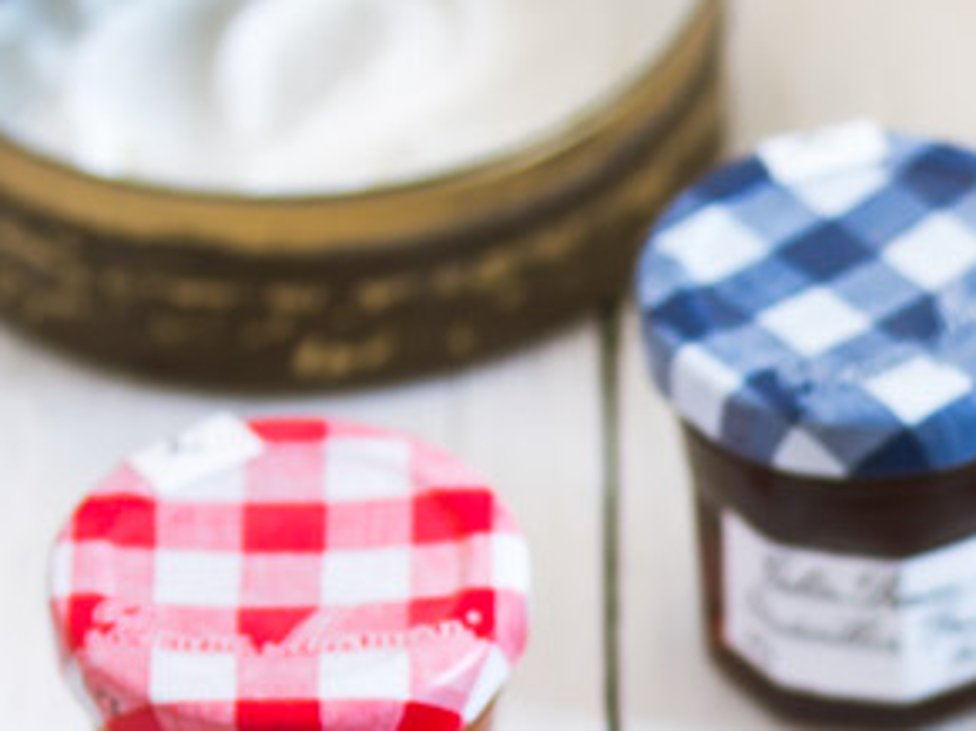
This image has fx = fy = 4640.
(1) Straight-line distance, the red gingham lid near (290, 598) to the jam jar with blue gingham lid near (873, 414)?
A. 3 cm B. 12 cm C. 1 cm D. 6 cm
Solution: D
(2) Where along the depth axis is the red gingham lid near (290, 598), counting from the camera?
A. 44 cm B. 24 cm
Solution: A
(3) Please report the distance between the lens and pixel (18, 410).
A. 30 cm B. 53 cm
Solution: B
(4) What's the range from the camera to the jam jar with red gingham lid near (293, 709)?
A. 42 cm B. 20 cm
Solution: A
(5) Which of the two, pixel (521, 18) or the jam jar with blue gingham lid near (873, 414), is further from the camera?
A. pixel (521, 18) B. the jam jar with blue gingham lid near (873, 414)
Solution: A
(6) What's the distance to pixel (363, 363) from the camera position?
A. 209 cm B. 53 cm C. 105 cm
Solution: B
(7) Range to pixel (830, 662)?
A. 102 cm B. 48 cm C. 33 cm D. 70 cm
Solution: B
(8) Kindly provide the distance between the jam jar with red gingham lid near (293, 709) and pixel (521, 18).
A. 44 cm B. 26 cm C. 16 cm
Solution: C
